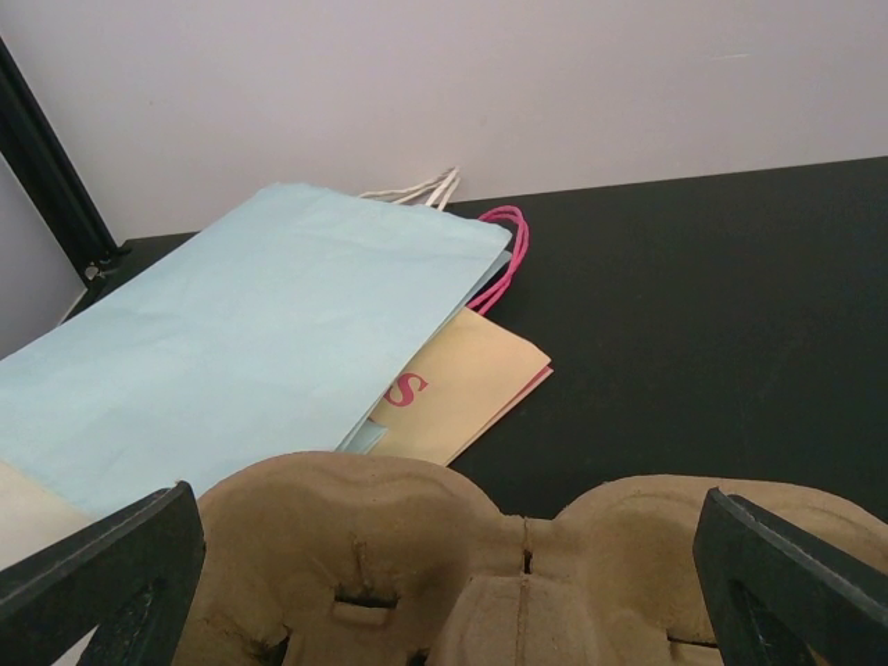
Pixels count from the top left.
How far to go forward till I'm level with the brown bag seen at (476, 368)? Close to 7.1 in.
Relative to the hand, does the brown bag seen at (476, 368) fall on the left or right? I'm going with right.
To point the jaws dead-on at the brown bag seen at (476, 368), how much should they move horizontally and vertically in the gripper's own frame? Move 0.5 in to the right and 2.7 in down.
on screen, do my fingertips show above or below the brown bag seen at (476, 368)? In the frame, the fingertips are below the brown bag seen at (476, 368).
